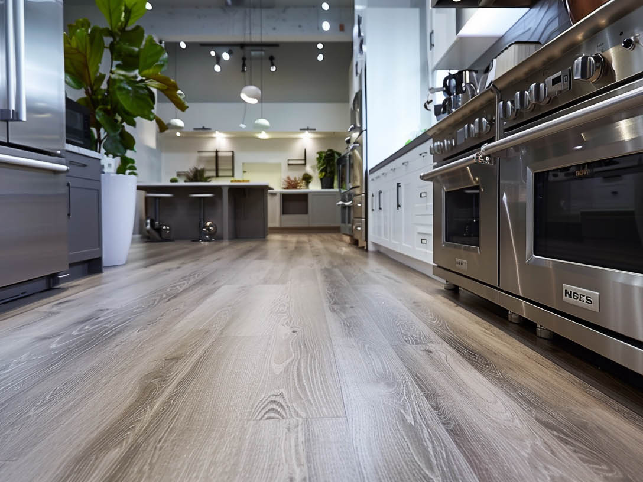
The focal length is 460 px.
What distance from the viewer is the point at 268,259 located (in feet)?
12.8

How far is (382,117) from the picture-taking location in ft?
15.6

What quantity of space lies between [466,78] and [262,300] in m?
1.36

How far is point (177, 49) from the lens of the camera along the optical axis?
29.8 feet

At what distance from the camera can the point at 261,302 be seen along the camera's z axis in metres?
1.93

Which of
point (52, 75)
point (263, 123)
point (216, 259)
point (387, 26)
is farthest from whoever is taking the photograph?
point (263, 123)

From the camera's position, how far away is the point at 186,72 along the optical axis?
919 centimetres

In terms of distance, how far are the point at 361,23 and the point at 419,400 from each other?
4980 millimetres

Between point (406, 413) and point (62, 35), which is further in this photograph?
point (62, 35)

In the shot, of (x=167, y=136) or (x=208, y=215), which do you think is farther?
(x=167, y=136)

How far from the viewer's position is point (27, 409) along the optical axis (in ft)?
2.89

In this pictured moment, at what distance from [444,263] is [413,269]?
1038 mm

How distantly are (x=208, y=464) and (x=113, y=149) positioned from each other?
9.95 ft

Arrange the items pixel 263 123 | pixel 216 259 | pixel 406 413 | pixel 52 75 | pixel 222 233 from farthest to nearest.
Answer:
pixel 263 123 > pixel 222 233 > pixel 216 259 > pixel 52 75 > pixel 406 413

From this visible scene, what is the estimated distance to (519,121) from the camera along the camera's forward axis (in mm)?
1351

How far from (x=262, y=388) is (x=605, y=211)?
83 cm

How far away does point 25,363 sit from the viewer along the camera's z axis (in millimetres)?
1158

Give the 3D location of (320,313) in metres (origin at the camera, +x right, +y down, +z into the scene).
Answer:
(0.00, 0.27, 1.70)

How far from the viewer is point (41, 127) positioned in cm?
209

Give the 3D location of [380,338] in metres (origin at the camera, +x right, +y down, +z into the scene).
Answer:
(0.17, 0.29, 1.35)

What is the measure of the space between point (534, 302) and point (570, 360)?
0.65 feet

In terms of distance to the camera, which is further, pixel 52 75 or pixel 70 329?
pixel 52 75

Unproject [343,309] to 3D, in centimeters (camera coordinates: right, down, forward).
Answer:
(8, 26, 178)
